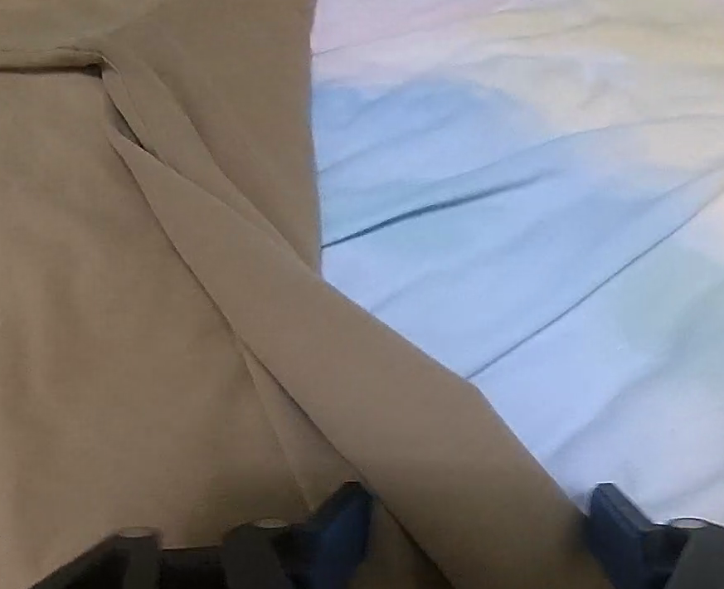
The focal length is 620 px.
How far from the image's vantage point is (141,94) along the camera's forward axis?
242 millimetres

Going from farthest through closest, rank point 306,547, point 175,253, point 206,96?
point 206,96 > point 175,253 > point 306,547

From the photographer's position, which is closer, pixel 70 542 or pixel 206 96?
pixel 70 542

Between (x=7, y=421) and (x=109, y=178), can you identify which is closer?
(x=7, y=421)

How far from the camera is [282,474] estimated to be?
0.16 meters

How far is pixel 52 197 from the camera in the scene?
211 mm

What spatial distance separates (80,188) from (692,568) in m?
0.22

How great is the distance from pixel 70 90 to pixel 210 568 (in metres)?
0.24

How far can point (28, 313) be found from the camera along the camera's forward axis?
0.18 m

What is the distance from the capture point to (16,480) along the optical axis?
15.3cm

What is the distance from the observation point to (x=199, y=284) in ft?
0.62

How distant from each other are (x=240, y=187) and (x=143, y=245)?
0.131 ft

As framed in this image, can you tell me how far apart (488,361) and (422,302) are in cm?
3.1

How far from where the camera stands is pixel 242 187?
0.21 metres

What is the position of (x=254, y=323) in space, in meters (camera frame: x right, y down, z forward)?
(-0.030, 0.008, 0.171)

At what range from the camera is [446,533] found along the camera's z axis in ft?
0.44

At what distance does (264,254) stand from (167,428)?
0.189 feet

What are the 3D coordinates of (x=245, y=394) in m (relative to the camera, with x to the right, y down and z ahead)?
(-0.033, 0.027, 0.169)

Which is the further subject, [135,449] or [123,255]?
[123,255]

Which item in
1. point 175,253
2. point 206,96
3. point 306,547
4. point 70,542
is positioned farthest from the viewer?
point 206,96

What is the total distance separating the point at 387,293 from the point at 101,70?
0.577 ft

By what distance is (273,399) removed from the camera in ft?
0.54

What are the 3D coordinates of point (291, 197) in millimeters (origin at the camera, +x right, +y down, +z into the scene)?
(-25, -34, 216)
